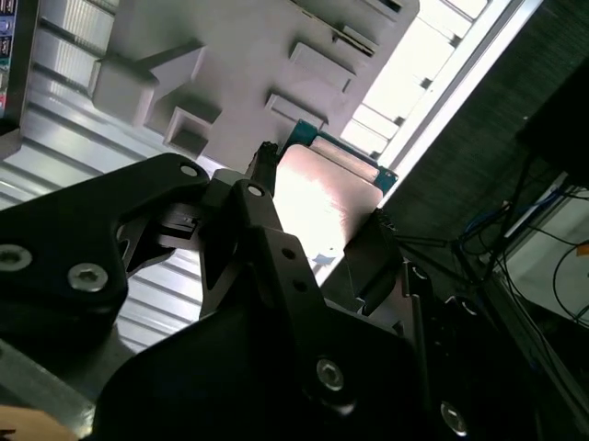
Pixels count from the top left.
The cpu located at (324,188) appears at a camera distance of 140 millimeters.
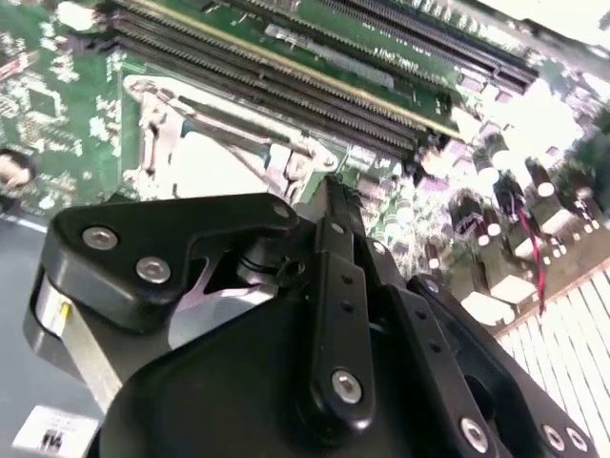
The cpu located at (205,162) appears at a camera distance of 182 millimeters.
